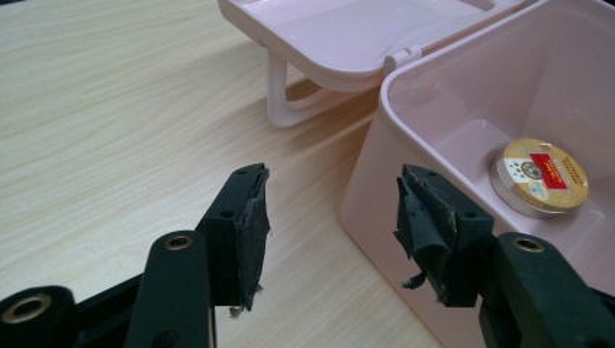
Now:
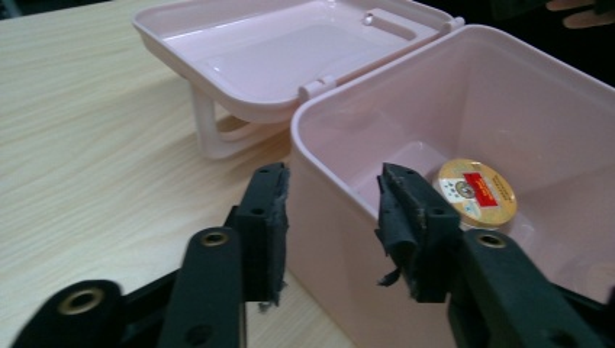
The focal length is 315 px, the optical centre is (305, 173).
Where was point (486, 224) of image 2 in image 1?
[553, 206]
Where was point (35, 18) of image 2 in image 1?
out of view
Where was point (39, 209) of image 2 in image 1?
[125, 165]
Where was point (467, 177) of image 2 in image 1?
[535, 158]
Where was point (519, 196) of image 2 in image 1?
[592, 180]
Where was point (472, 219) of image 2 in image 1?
[537, 200]
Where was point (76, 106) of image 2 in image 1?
[149, 71]
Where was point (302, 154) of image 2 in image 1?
[392, 122]
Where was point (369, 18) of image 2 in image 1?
out of view
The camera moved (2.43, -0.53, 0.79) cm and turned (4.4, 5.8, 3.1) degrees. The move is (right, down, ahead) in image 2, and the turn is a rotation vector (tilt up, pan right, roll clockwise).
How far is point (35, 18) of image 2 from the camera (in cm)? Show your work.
In image 1: out of view, so can't triangulate
Estimated depth ≈ 36.5 cm
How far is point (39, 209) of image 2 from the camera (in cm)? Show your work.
In image 1: (125, 165)
Lens distortion: small
With the camera's turn undone = (125, 165) rotated by (-4.4, -5.8, -3.1) degrees = (80, 201)
Disparity in x = 80 - 39 = 41 px
Pixels from centre = 80 - 305 = -225 px
Depth = (focal length · move right - pixels from centre · move ahead) / disparity = (315 · 2.43 - (-225) · 0.79) / 41 = (765.45 - (-177.75)) / 41 = 943.2 / 41 = 23.0 cm
